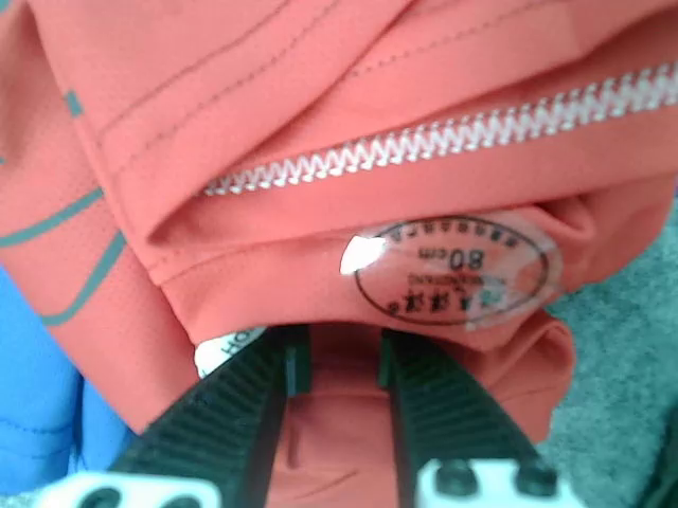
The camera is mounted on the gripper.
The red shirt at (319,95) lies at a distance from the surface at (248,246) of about 32 mm.
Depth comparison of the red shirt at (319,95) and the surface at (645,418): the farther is the surface at (645,418).
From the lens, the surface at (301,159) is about 85 mm away.
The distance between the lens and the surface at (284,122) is 78 mm.
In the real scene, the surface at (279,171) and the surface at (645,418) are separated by 145 mm, point to point.
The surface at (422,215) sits 82 mm from the camera.
